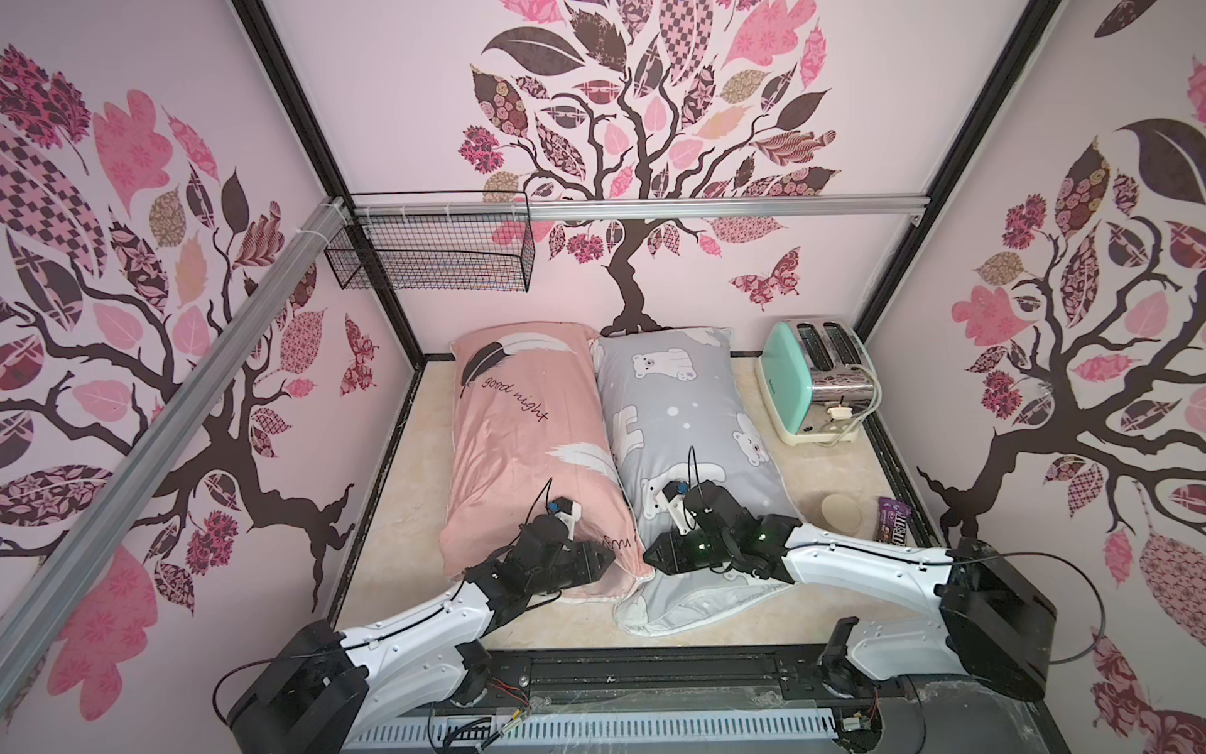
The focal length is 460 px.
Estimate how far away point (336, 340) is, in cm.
87.4
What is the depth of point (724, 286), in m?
1.145
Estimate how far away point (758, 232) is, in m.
1.028
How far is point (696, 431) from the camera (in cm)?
89.7
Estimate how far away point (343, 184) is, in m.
0.891
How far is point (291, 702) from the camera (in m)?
0.435
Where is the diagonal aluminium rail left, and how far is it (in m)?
(328, 221), 0.846 m
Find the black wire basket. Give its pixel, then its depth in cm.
(466, 244), 98.0 cm
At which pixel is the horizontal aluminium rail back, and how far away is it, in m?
(450, 208), 0.927 m
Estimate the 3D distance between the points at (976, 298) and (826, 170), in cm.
37.5
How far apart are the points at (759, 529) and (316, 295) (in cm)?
87.3
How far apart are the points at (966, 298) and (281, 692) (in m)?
1.182
